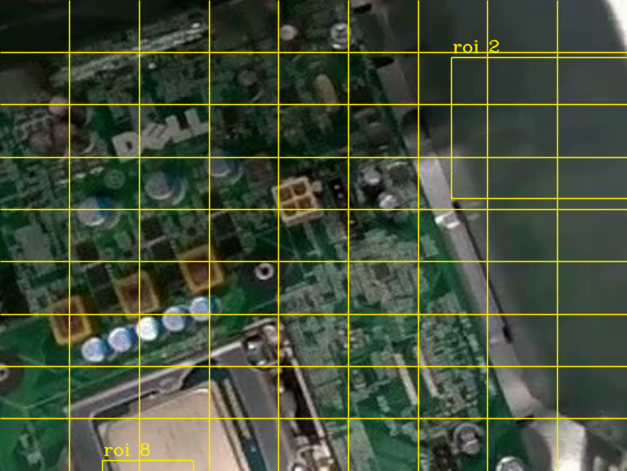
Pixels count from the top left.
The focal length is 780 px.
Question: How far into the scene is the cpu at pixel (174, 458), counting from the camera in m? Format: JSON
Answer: {"estimate_m": 0.211}

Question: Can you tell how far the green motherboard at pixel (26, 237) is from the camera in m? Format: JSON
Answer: {"estimate_m": 0.225}

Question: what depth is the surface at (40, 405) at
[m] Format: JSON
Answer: {"estimate_m": 0.221}

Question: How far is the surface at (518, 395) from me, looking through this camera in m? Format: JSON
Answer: {"estimate_m": 0.220}

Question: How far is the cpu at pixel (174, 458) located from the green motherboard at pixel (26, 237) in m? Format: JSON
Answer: {"estimate_m": 0.073}

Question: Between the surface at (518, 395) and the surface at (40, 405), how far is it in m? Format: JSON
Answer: {"estimate_m": 0.132}

